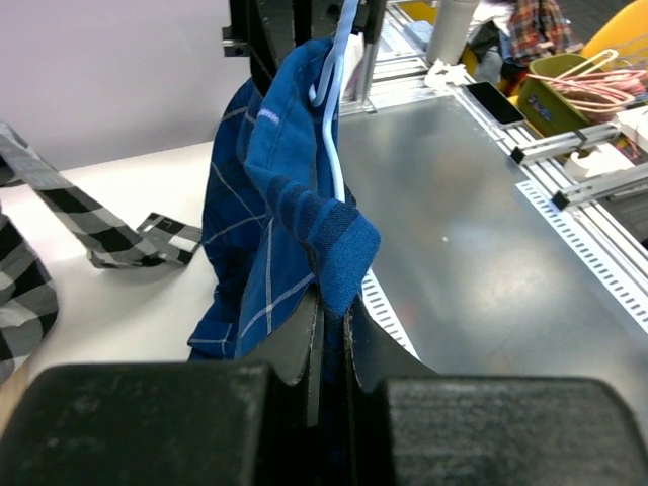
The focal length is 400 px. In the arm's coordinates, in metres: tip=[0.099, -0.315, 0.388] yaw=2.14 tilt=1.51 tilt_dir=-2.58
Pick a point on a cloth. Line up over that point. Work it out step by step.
Cloth: pixel (294, 232)
Where the gripper would land: (331, 294)
Error right in the picture: about -0.014 m
Error up in the picture: about 0.011 m
Picture right, in the arm's axes = (cos(yaw), sin(yaw)) = (cos(2.14), sin(2.14)) = (-0.539, 0.842)
Picture up, in the arm's axes = (-sin(yaw), cos(yaw)) = (-0.842, -0.539)
Move = error right * picture right + error up * picture up = -0.014 * (-0.539, 0.842) + 0.011 * (-0.842, -0.539) = (-0.002, -0.018) m
Target = tip + move = (0.099, -0.315) + (-0.002, -0.018) = (0.097, -0.333) m
Length of the move = sqrt((-0.002)^2 + (-0.018)^2) = 0.018 m
Lined up before moving (within 0.02 m)? 0.018 < 0.02, so yes
